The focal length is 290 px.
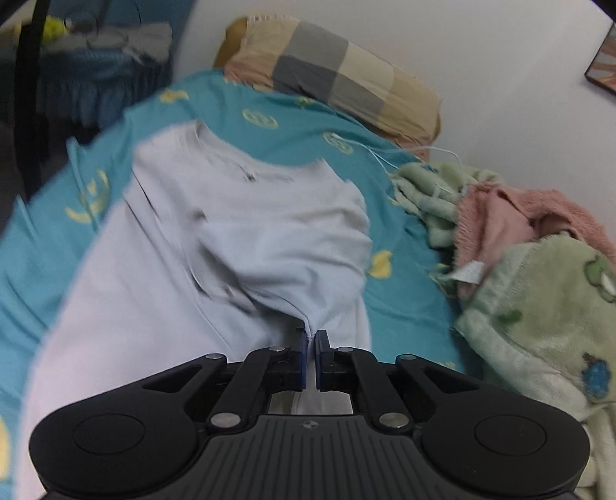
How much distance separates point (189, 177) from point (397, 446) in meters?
0.274

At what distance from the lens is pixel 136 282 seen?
17.6 cm

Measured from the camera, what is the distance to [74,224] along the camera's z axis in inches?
7.50

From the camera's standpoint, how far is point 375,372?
0.086 metres

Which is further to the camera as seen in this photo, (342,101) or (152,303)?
(342,101)

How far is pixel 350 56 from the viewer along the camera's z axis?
2.257 feet

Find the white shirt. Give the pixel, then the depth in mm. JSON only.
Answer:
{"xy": [216, 246], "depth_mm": 196}

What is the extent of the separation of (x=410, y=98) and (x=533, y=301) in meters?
0.774

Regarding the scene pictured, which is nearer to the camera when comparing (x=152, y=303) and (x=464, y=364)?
(x=152, y=303)

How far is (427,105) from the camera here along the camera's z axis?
81.6 centimetres

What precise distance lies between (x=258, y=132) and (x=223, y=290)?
365mm

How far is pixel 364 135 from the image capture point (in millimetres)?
665

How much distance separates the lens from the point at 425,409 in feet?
0.221

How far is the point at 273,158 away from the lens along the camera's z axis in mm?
420

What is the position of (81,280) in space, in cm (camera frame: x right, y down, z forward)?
(-16.2, 0.8, 15.4)

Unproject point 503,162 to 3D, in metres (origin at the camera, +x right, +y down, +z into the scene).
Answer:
(0.788, -0.437, 0.928)

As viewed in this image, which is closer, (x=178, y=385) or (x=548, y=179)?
(x=178, y=385)

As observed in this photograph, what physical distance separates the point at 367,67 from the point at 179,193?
2.557 ft
